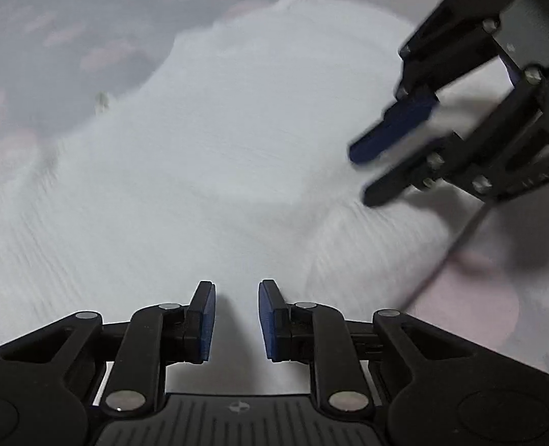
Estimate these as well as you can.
The nearer to the camera, of the surface at (456,267) and the surface at (150,388), is the surface at (150,388).
The camera is separated from the surface at (489,10) by 146 mm.
The vector from the surface at (431,378) to the surface at (489,10) has a length of 174 mm.
The camera sees the surface at (141,389) at a depth of 62 mm.
Measured from the camera, the closer of the surface at (159,239) and the surface at (431,378) is the surface at (431,378).
